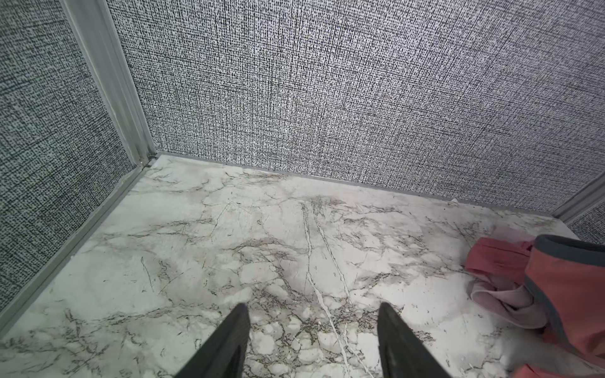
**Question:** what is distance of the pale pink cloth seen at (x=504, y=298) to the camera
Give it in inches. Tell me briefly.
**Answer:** Maybe 14.0 in.

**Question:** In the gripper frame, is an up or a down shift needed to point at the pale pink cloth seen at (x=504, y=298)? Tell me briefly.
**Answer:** It's down.

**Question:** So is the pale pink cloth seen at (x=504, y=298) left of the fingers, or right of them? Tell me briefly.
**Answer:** I'd say right.

